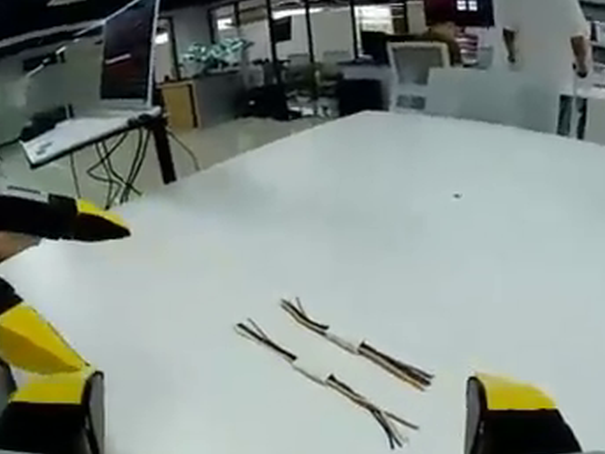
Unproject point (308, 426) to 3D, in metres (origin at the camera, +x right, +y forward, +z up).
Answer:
(0.006, 0.232, -0.140)

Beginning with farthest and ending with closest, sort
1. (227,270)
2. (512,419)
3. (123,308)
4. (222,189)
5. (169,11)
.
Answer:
(169,11), (222,189), (227,270), (123,308), (512,419)

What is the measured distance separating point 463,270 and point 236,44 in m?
5.265

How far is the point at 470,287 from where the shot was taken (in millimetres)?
350

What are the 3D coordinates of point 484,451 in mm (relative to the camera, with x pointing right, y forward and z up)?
(48, 74, -57)

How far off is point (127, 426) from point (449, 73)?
1.204 meters

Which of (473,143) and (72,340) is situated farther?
(473,143)

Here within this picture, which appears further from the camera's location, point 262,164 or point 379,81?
point 379,81

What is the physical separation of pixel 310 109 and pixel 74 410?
4745 millimetres

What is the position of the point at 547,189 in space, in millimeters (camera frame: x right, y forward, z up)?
(430, 542, 61)

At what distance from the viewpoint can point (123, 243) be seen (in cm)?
48.8

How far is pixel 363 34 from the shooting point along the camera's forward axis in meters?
4.472

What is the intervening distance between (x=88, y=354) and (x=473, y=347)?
1.138 feet

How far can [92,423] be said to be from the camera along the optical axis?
0.077m

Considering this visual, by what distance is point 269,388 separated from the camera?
0.872 ft

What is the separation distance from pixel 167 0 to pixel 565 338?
5.950m

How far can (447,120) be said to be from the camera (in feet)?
3.326

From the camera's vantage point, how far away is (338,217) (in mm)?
513

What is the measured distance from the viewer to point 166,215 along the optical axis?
568 millimetres

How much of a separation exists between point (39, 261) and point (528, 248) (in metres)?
0.675

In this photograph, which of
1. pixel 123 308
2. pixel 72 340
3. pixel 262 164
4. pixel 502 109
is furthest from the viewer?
pixel 502 109

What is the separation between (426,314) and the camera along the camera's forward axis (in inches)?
12.78
